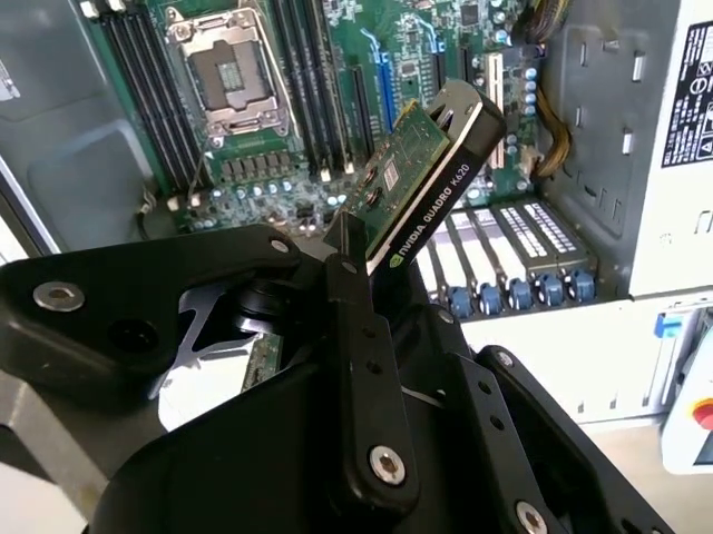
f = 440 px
greater camera distance (the spot at pixel (355, 37), the gpu located at (429, 179)): spot at pixel (355, 37)
the spot at pixel (104, 319)/the spot at pixel (321, 139) farther from lens: spot at pixel (321, 139)
the spot at pixel (38, 307) distance to camera (meters): 0.06
depth reading for the spot at pixel (87, 187) (meters): 0.30
the spot at pixel (36, 372) range from camera (meters): 0.06
the gpu located at (429, 179) → the spot at pixel (321, 139) length (meters): 0.25
